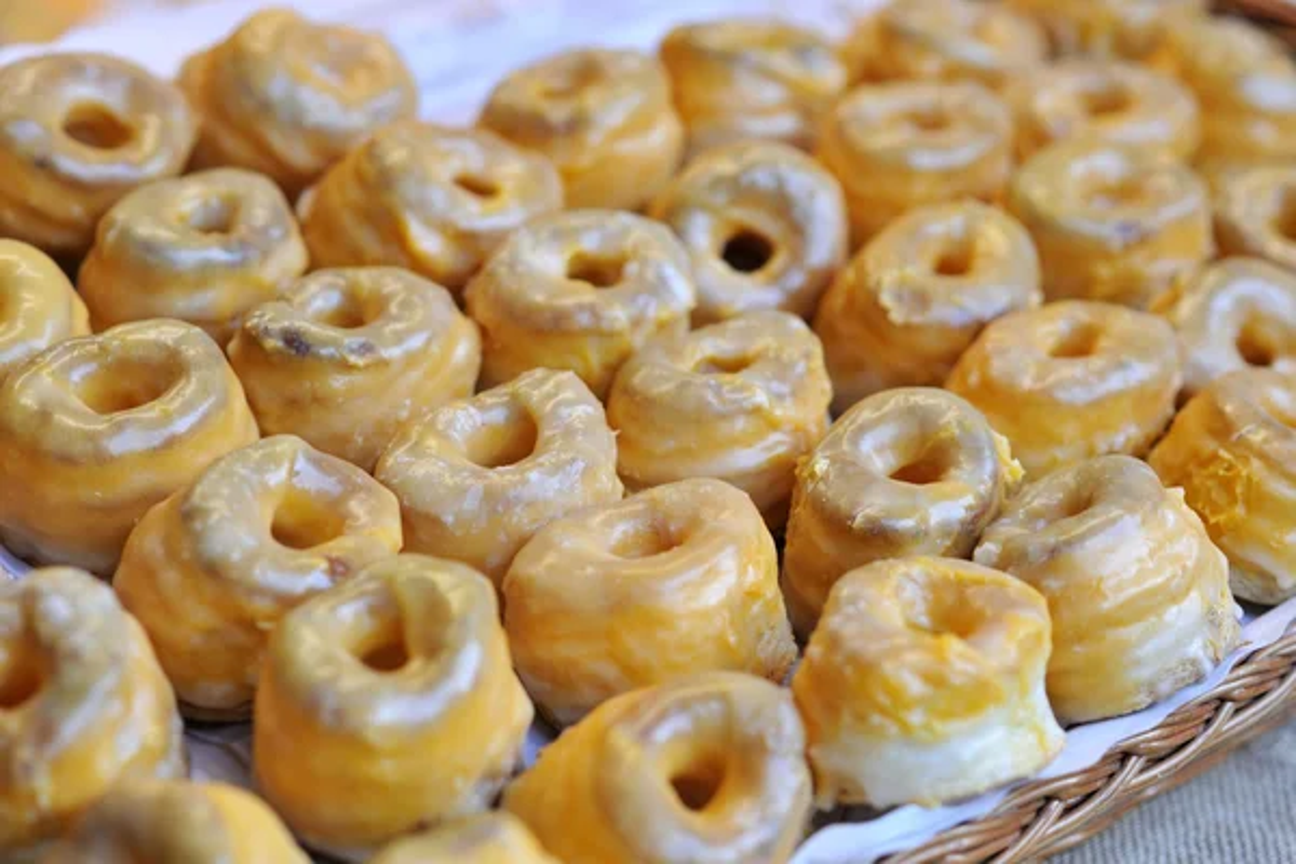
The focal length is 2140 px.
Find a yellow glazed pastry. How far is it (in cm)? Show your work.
Position in the image: (387, 705)
Endpoints: (299, 834), (478, 573)
Size in pixels = sqrt((478 - 299)^2 + (834 - 573)^2) = 316 px
Actual size ≈ 7.8 cm
Distance = focal length * actual size / size in pixels = 2140 * 7.8 / 316 = 52.8 cm
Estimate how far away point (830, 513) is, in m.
0.605
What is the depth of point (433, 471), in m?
0.606
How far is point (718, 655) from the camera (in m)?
0.578
